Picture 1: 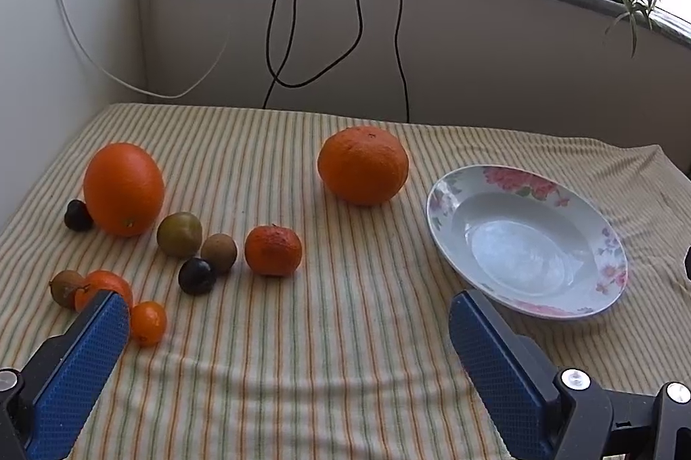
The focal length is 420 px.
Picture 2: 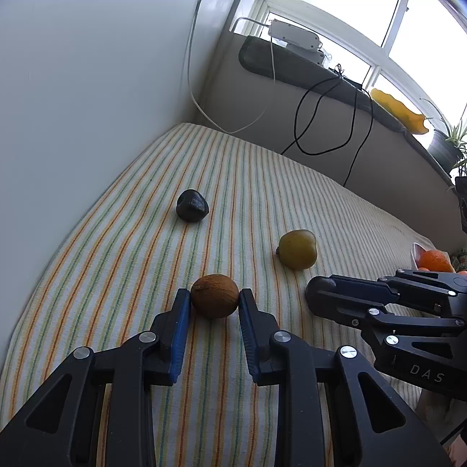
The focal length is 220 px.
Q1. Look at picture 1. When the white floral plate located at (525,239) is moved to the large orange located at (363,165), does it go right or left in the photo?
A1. left

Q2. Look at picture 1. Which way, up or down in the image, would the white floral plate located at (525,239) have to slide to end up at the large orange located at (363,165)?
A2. up

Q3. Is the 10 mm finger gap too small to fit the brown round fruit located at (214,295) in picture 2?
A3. Yes.

